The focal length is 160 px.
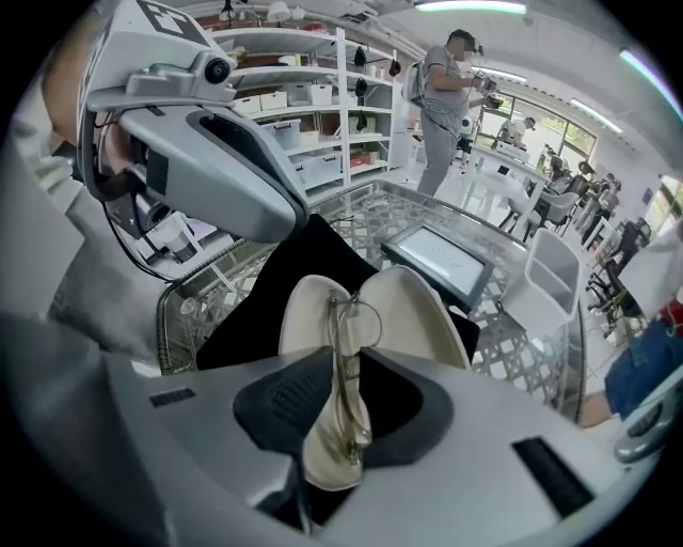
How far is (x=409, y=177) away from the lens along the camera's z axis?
2.310m

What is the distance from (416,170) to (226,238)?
125.94 inches

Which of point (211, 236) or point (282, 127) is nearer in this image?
point (282, 127)

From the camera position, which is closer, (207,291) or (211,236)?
(207,291)

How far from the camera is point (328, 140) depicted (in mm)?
1609

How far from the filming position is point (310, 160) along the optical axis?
4.944 ft

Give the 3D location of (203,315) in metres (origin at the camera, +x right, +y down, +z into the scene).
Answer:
(-0.230, 0.077, 0.200)

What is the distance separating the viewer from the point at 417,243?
9.62 inches

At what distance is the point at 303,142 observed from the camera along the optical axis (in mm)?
1444

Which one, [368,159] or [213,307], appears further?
[368,159]

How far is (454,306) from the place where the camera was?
187mm

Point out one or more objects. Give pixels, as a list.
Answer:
- thin wire-rimmed glasses (351, 321)
- metal lattice (528, 347)
- black cloth (260, 303)
- white plastic bin (539, 283)
- cream oval glasses case (415, 303)

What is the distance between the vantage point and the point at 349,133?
1.745 metres

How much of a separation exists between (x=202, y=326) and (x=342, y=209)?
35.7 centimetres

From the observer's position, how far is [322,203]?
14.36 inches

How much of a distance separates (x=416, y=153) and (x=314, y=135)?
249.0 cm

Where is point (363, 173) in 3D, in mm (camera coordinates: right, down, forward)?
(266, -1532, 2376)

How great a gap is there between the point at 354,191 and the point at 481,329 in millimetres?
413
